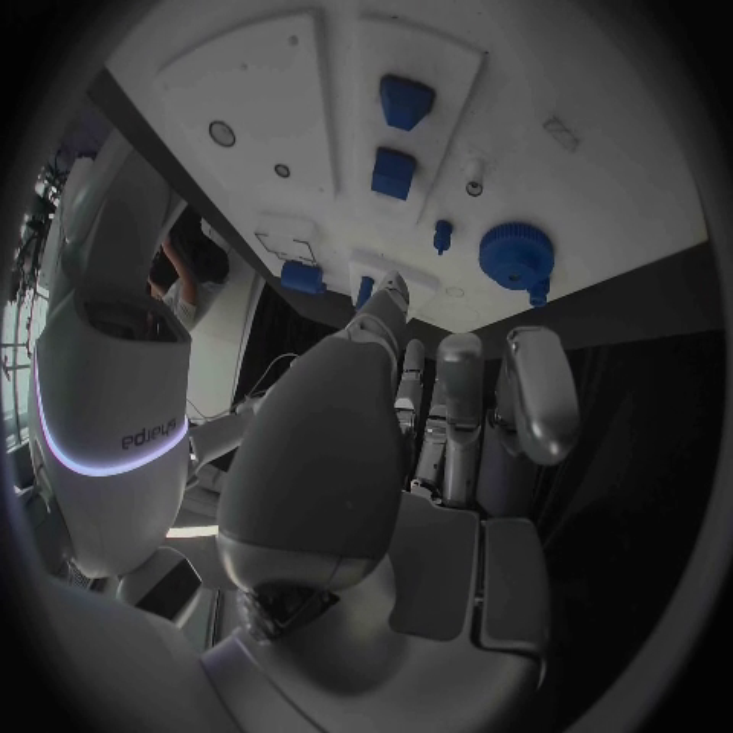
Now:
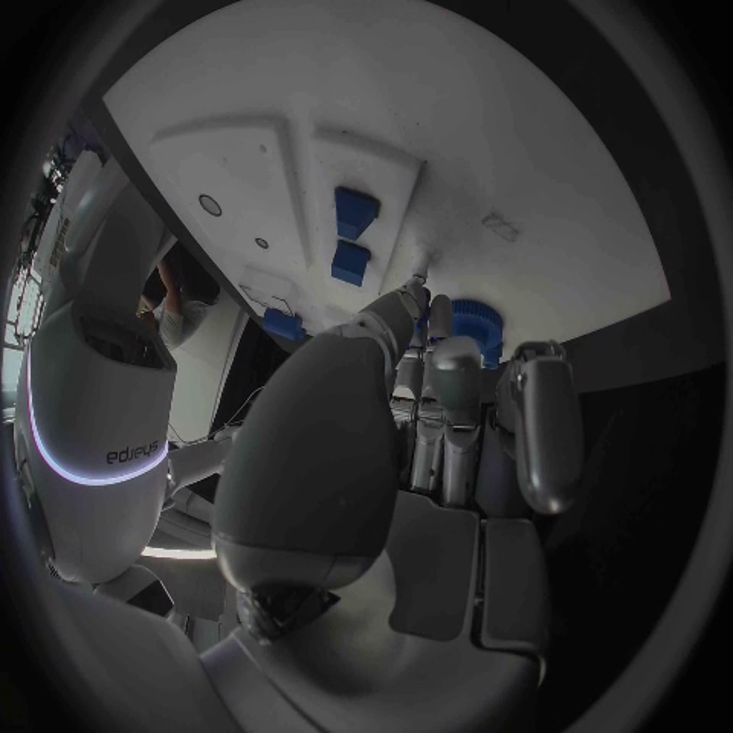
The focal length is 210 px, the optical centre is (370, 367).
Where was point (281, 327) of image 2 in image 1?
[301, 281]
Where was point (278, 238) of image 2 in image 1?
[302, 162]
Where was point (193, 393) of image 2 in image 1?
[210, 371]
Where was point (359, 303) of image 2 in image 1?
[393, 235]
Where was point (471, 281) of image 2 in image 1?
[525, 200]
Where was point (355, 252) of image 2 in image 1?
[398, 162]
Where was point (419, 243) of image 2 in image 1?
[472, 151]
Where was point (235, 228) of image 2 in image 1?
[251, 157]
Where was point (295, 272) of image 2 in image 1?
[319, 207]
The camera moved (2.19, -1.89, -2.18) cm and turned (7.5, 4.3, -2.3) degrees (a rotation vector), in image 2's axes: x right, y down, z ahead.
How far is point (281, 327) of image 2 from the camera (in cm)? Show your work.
Match in image 1: (301, 281)
Lens distortion: too large to triangulate
Depth ≈ 31.6 cm
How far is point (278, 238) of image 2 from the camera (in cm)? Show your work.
Match in image 1: (302, 162)
Lens distortion: too large to triangulate
Depth ≈ 14.4 cm
